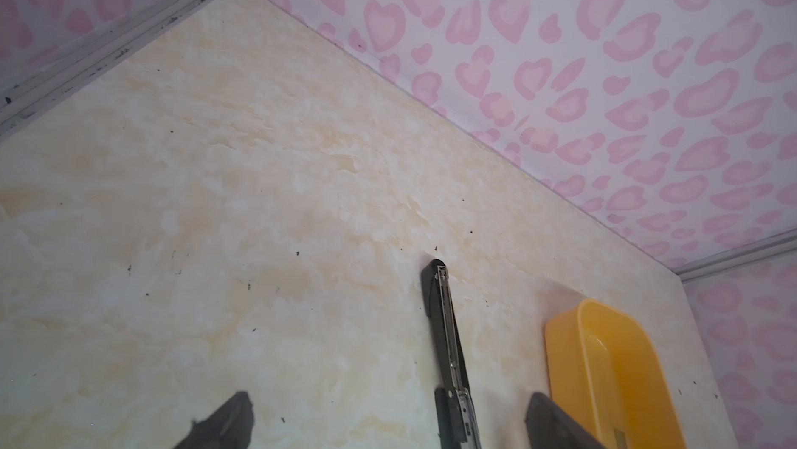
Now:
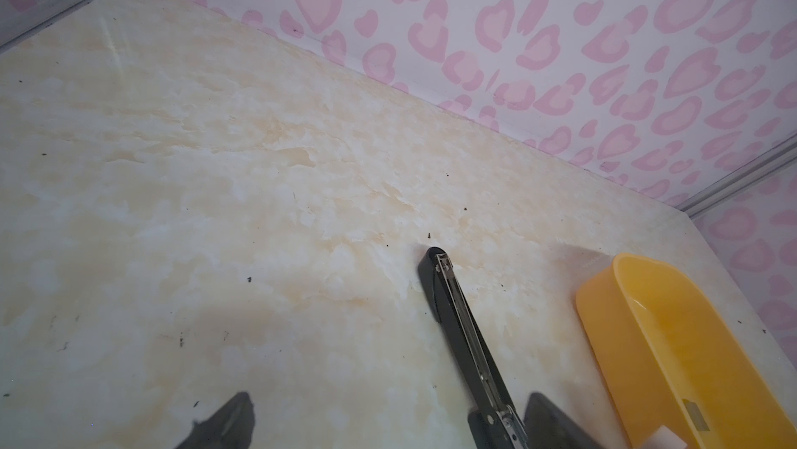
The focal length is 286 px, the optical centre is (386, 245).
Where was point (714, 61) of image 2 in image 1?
[725, 149]
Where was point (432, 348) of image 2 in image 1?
[419, 335]
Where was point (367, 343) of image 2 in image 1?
[372, 319]
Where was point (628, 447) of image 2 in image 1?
hidden
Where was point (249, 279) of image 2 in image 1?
[298, 253]
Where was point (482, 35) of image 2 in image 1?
[519, 83]
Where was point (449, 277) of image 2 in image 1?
[444, 285]
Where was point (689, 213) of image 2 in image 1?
[682, 277]
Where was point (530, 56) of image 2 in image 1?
[559, 109]
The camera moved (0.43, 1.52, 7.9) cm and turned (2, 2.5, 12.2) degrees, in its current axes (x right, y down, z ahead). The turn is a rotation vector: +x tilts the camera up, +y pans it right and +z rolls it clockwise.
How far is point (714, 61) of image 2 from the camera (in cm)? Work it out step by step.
In image 1: (725, 149)
Lens distortion: small, but non-square pixels can throw off triangulation
Depth by eye ~ 46.2 cm
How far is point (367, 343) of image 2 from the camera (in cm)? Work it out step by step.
In image 1: (372, 319)
Lens distortion: small
Corrected for the turn = (372, 319) rotated by (-2, -2.5, -12.2) degrees = (377, 332)
Disparity in y = 332 - 343 = -11 px
Pixels from centre = 332 - 245 = 87 px
Depth = (focal length * move down - pixels from centre * move ahead) / disparity = (286 * 1.52 - 87 * 7.9) / (-11) = (434.72 - 687.3) / (-11) = -252.58 / (-11) = 23.0 cm
